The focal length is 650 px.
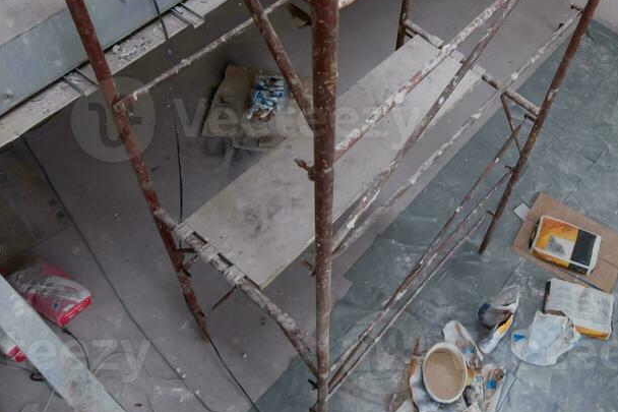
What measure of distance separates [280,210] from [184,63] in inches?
30.2

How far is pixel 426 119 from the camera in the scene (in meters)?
2.52

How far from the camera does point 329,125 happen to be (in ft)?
5.44

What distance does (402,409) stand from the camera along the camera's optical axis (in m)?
3.75

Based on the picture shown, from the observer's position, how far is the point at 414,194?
4.49 meters

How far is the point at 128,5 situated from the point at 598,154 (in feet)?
11.1

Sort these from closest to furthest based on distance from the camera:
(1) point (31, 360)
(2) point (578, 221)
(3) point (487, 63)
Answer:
(1) point (31, 360) → (2) point (578, 221) → (3) point (487, 63)

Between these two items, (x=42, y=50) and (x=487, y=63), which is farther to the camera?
(x=487, y=63)

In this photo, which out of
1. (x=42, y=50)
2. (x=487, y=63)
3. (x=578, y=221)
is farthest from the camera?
(x=487, y=63)

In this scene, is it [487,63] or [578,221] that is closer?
[578,221]

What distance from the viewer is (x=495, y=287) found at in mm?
4143

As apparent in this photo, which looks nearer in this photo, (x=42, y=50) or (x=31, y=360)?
(x=31, y=360)

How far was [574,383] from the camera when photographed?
3.78 metres

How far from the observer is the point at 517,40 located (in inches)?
207

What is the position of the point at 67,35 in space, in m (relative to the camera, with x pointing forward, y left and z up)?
(2.99, 0.97, 0.73)

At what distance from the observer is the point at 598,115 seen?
4822 mm

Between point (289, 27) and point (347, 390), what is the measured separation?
2.94 metres

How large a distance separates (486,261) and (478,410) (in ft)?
3.21

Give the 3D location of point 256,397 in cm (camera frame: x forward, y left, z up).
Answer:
(385, 24, -104)

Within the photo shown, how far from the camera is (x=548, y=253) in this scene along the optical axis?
412cm

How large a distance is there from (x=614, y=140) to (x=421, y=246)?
6.05ft

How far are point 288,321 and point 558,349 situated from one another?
1.84 m

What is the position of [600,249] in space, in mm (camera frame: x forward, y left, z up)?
(4175, -1987, -306)
